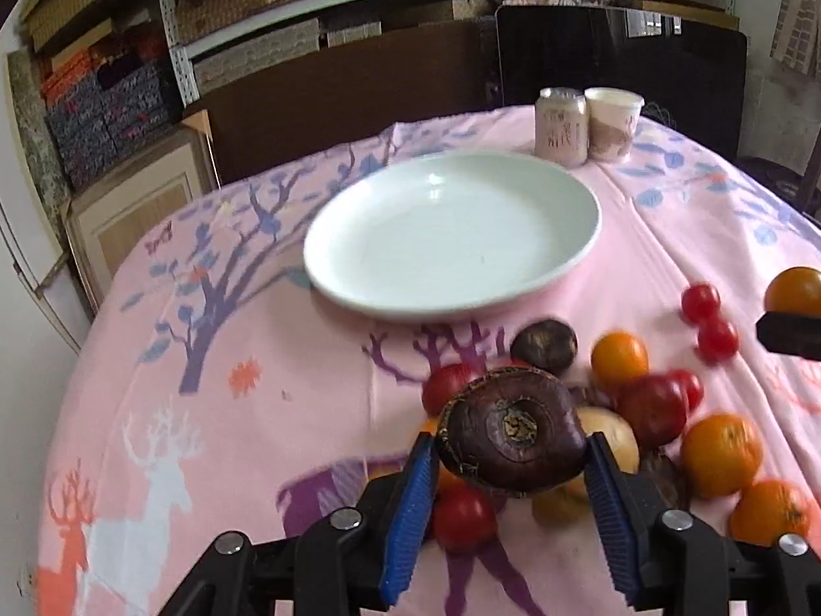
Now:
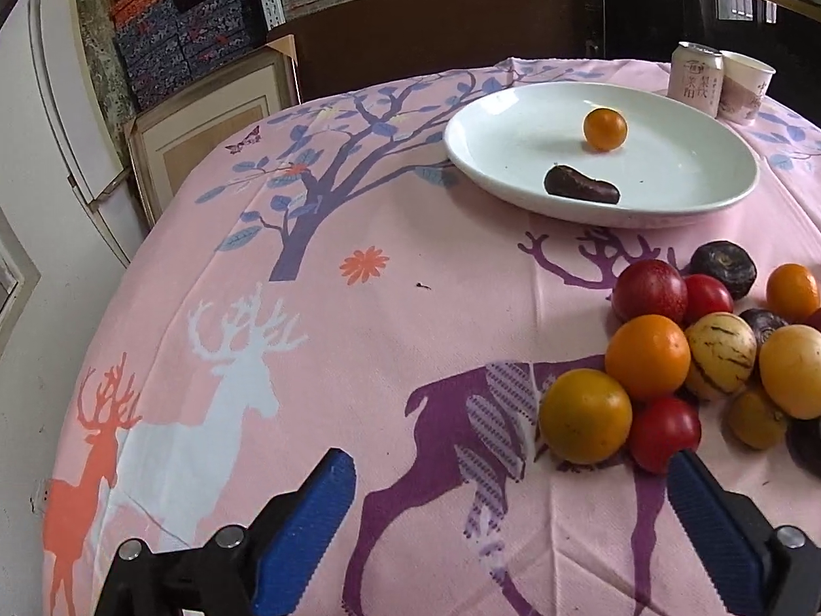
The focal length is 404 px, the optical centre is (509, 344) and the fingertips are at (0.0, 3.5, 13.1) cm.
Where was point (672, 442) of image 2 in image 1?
[462, 529]
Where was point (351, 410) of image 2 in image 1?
[241, 503]
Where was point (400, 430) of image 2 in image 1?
[273, 518]
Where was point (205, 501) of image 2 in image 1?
[152, 578]
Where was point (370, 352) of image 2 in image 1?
[250, 456]
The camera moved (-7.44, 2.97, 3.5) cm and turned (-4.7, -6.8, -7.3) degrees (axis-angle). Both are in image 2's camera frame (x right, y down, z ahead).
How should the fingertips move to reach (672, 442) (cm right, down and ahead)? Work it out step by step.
Match in image 1: (462, 529)
Lens distortion: too large to triangulate
Depth by eye ~ 14.6 cm
Right of the camera ~ 6.4 cm
Down from the camera ~ 3.8 cm
From the fingertips = (right, down, depth) - fingertips = (6.4, 3.8, 14.6) - (0.0, 3.5, 13.1) = (6.4, 0.3, 1.5) cm
If I closed now, would that point be between the fingertips? no
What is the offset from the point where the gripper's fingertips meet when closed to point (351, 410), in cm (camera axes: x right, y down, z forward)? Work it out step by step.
Match in image 1: (241, 503)
Lens distortion: too large to triangulate
Depth by eye ~ 18.2 cm
Right of the camera ~ -7.6 cm
Down from the camera ~ 3.2 cm
From the fingertips = (right, down, depth) - fingertips = (-7.6, 3.2, 18.2) - (0.0, 3.5, 13.1) = (-7.6, -0.3, 5.1) cm
If I closed now, would that point be between the fingertips? no
